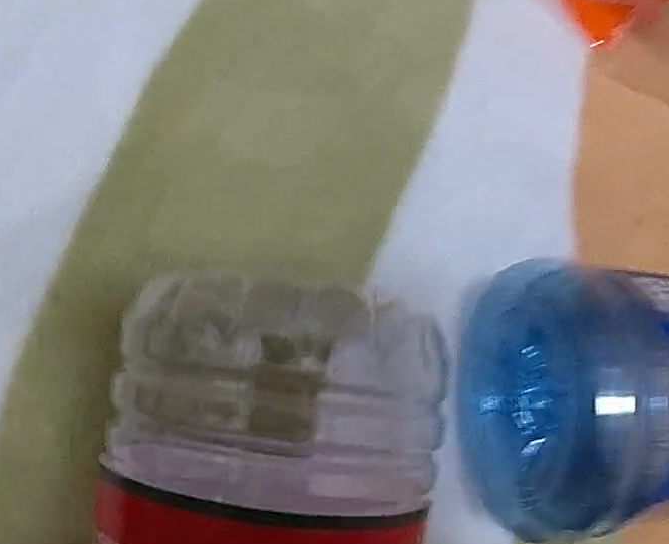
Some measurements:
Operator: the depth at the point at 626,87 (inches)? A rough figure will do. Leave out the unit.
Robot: 8
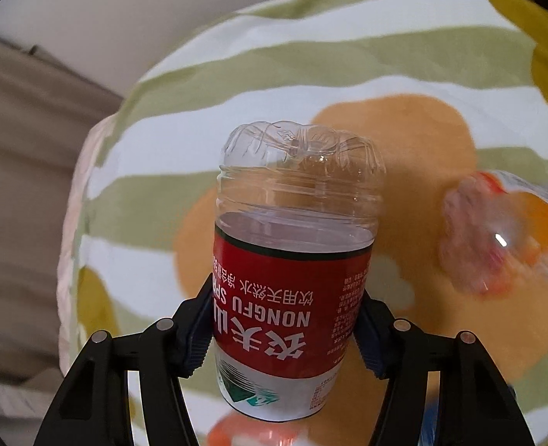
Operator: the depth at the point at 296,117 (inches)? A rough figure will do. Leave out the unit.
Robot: 7
